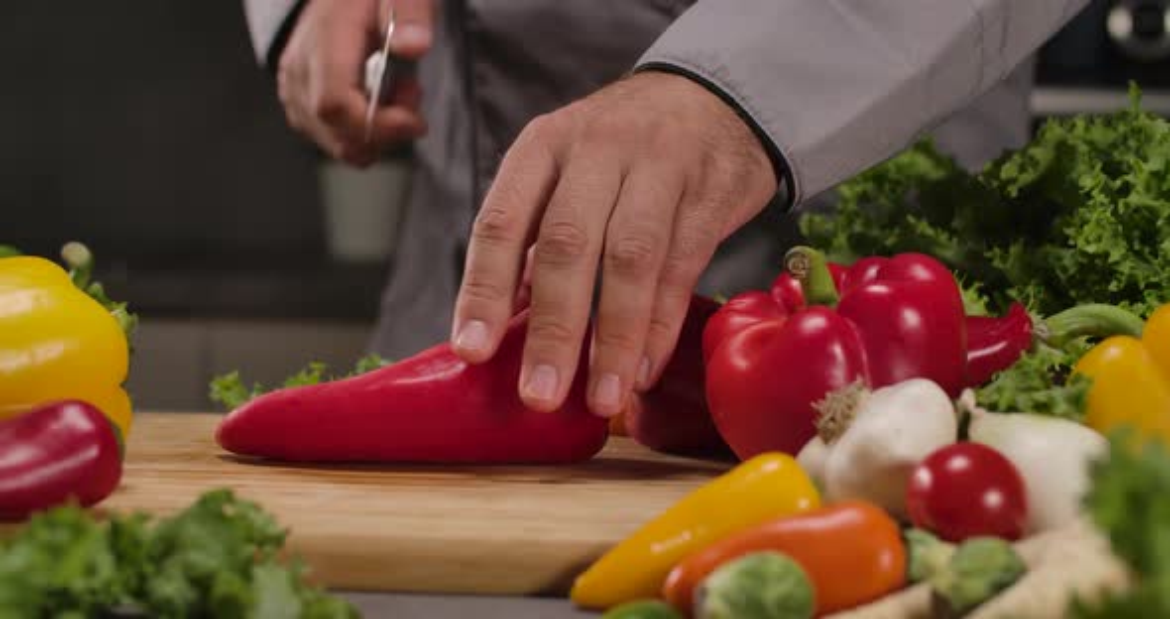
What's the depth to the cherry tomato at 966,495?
About 75.3 cm.

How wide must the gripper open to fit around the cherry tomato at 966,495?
Around 3.6 cm, I'd say.

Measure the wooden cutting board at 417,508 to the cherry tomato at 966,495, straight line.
approx 20.5 cm

